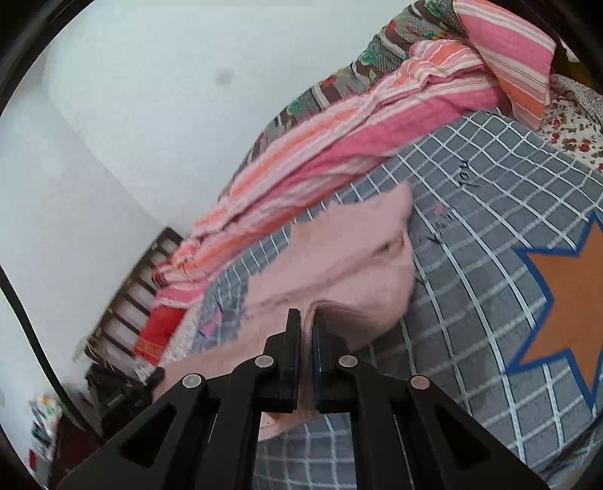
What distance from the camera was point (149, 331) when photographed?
893 millimetres

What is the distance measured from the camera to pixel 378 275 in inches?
11.37

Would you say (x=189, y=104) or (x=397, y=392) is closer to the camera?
(x=397, y=392)

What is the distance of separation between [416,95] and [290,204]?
0.427 meters

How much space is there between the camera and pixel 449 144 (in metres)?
0.342

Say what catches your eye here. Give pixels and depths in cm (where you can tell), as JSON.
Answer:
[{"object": "orange star", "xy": [565, 302]}, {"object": "sheet", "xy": [471, 302], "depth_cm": 18.0}]

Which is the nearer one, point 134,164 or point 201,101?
point 201,101

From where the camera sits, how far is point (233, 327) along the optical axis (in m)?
0.516

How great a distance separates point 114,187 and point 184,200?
59.8 cm

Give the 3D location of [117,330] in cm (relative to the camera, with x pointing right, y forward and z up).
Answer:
(-99.7, 87.9, -38.8)

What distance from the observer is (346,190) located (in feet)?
1.680

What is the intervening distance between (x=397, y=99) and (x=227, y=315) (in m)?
0.650

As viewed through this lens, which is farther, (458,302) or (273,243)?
(273,243)

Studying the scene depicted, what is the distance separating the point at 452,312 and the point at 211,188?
1146mm

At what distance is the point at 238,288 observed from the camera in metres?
0.654

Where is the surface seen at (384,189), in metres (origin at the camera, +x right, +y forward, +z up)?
(0.159, 0.439, 0.137)

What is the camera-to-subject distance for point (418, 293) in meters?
0.238

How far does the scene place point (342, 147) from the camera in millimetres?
488
